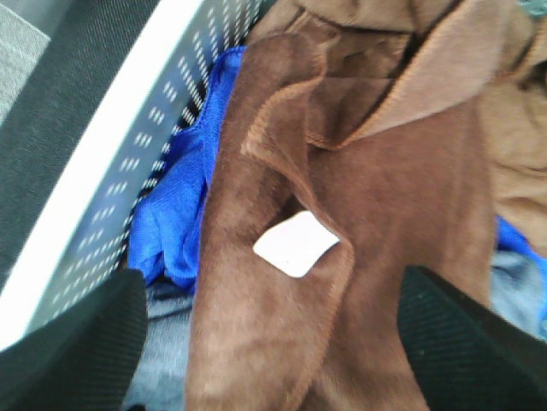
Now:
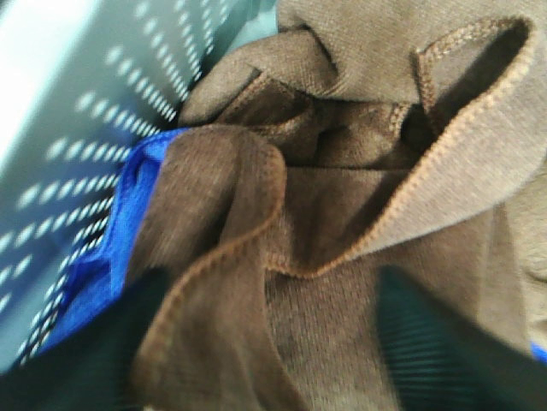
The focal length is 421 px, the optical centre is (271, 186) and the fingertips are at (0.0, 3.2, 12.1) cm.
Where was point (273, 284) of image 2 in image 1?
[311, 154]
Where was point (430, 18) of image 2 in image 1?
out of view
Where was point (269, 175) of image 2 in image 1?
[316, 57]
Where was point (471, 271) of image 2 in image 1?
[451, 150]
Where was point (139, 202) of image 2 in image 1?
[225, 88]
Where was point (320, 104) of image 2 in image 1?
[345, 34]
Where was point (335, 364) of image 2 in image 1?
[353, 204]
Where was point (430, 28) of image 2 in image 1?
out of view
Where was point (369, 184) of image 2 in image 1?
[379, 87]
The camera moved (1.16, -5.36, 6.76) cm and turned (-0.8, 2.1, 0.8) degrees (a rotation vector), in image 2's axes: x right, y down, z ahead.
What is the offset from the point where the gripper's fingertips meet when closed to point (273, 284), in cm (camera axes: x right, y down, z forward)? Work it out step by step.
Same point in image 1: (311, 154)
Lens distortion: small
Corrected for the turn = (311, 154) rotated by (0.8, -2.1, -0.8) degrees = (295, 148)
Parallax in y = 148 - 284 = -136 px
Pixels from centre = 148 - 186 = -38 px
Depth = (focal length · move down - pixels from centre · move ahead) / parallax = (421 · (-5.36) - (-38) · 6.76) / (-136) = (-2256.56 - (-256.88)) / (-136) = -1999.68 / (-136) = 14.7 cm
Right of the camera = (x - centre x) · depth / focal length = (273 - 271) · 14.7 / 421 = 0.1 cm
Down from the camera = (y - centre y) · depth / focal length = (284 - 186) · 14.7 / 421 = 3.4 cm
Offset = (right, down, depth) - fingertips = (0.1, 3.4, 14.7) - (0.0, 3.2, 12.1) = (0.1, 0.2, 2.6) cm
Would the fingertips close on that exact spot? no
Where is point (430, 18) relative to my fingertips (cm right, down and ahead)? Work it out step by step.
Same point in image 1: out of view, so can't triangulate
Depth by eye ≈ 14.2 cm
Right of the camera = (x - centre x) · depth / focal length = (430 - 271) · 14.2 / 421 = 5.4 cm
Down from the camera = (y - centre y) · depth / focal length = (18 - 186) · 14.2 / 421 = -5.7 cm
Offset = (right, down, depth) - fingertips = (5.4, -5.7, 14.2) - (0.0, 3.2, 12.1) = (5.4, -8.9, 2.1) cm
Would the fingertips close on that exact spot? no
